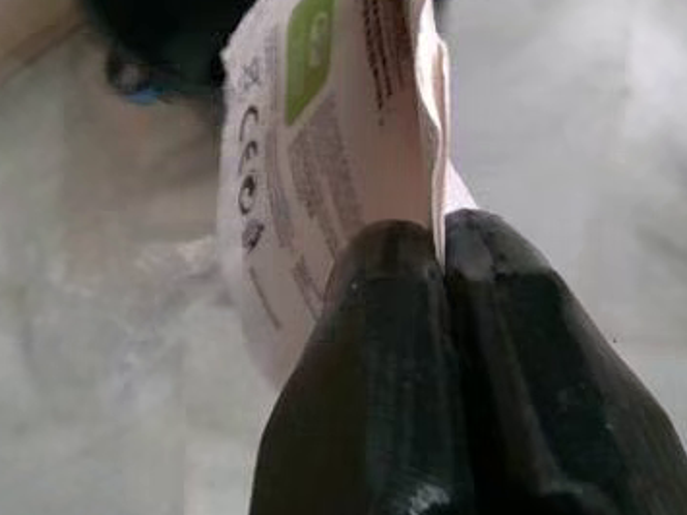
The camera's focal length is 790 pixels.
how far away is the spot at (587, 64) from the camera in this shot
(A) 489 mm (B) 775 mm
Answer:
(B)
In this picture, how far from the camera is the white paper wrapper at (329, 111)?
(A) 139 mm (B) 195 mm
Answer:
(A)
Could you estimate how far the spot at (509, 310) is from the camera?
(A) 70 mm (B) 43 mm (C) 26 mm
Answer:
(A)
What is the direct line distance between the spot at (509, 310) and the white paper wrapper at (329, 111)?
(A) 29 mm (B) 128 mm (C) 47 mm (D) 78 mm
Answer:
(D)
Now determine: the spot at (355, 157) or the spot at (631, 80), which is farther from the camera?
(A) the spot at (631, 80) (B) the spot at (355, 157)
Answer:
(A)
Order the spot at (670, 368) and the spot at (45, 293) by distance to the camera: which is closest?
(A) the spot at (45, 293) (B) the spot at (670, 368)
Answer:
(B)
